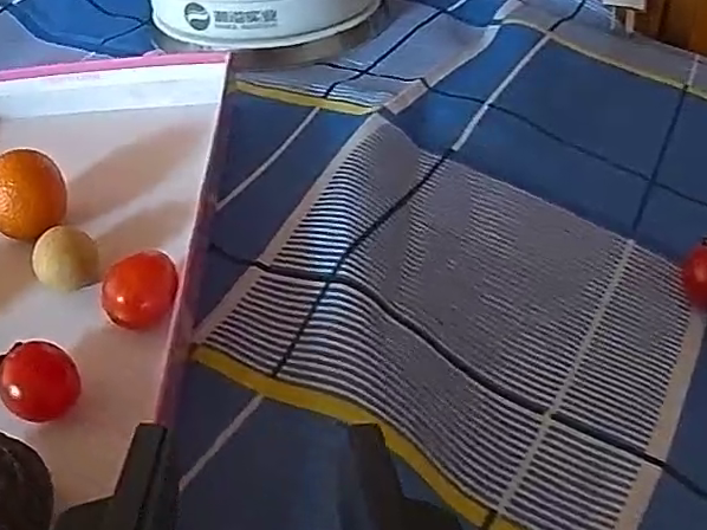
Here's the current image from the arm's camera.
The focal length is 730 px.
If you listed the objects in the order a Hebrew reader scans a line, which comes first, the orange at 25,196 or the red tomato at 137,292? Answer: the red tomato
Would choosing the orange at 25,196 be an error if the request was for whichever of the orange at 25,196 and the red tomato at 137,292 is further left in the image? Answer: no
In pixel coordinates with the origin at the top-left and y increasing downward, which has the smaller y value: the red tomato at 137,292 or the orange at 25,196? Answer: the orange
